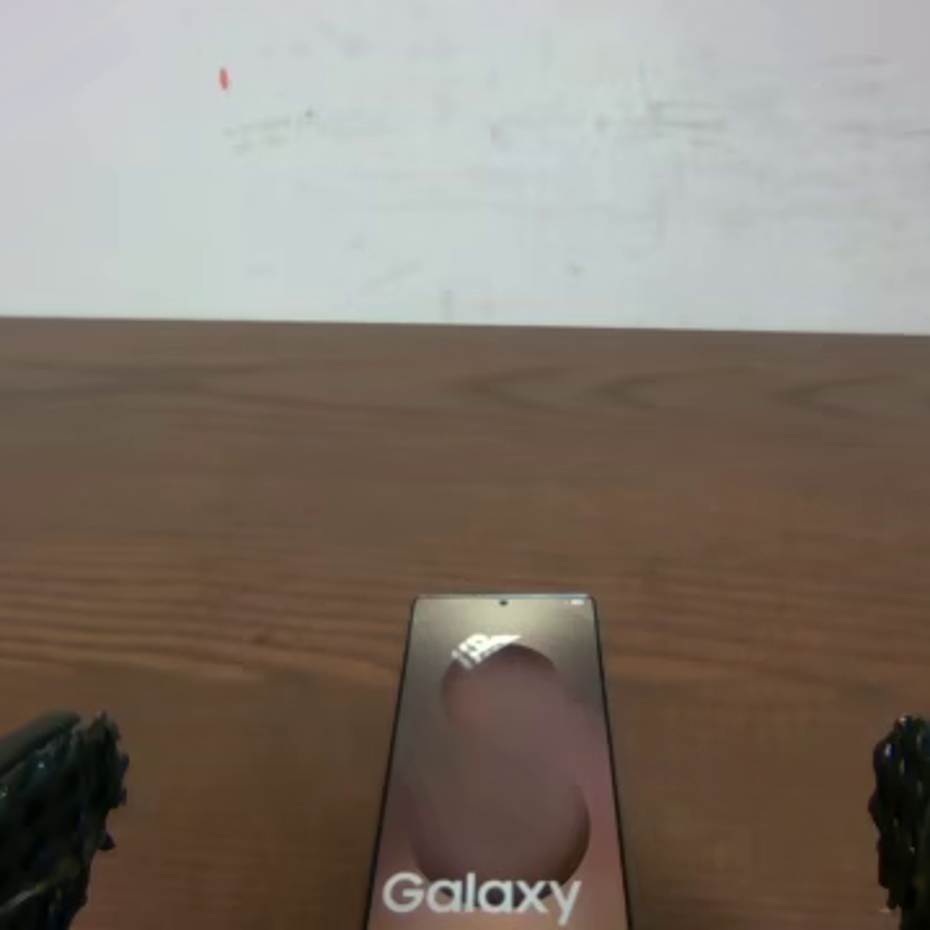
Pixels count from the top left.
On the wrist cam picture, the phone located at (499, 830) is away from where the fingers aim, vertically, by 143 millimetres down.
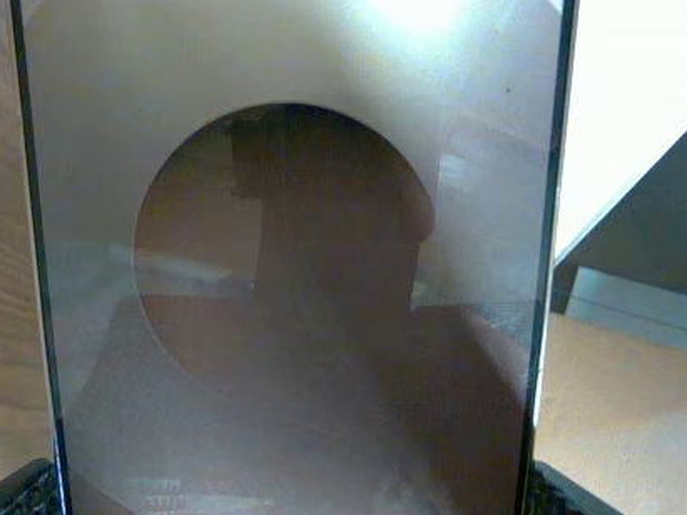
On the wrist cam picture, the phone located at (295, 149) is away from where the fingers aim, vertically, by 58 millimetres up.
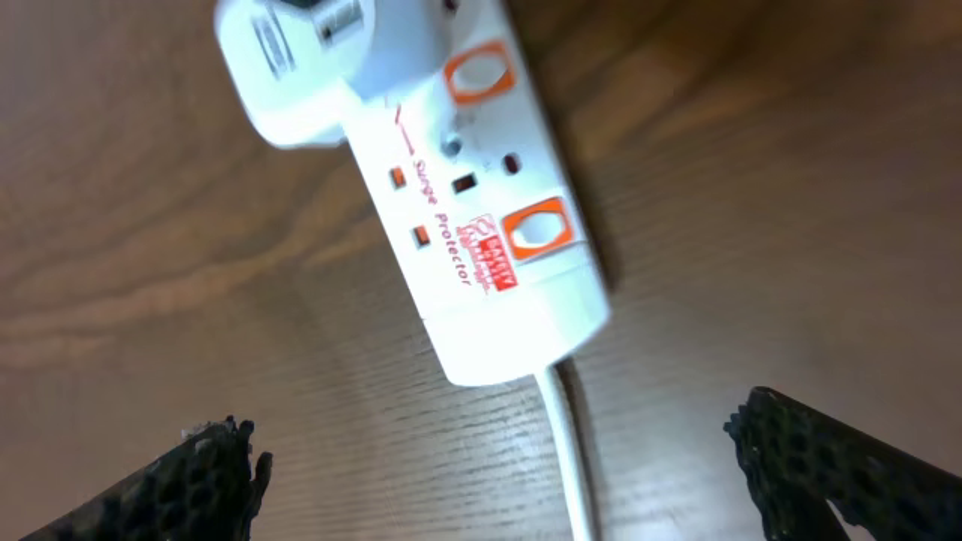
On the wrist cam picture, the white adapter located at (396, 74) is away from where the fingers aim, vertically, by 64 millimetres up.
